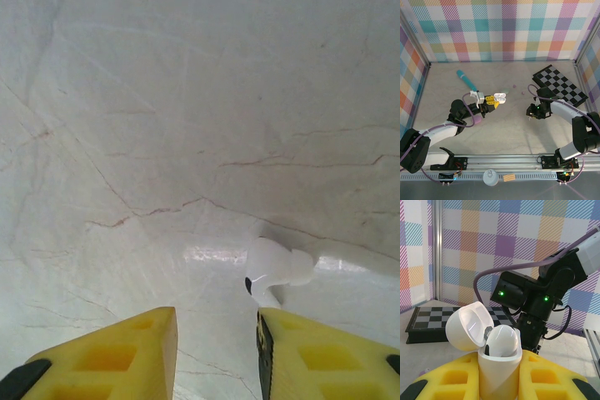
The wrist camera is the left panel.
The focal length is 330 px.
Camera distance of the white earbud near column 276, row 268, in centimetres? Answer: 10.4
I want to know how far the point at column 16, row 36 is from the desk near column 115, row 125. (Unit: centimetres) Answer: 6.1
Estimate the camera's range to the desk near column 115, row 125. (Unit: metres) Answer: 0.133
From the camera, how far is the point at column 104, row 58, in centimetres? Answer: 12.5
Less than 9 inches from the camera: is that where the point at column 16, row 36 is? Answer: Yes
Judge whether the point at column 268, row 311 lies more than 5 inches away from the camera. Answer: No
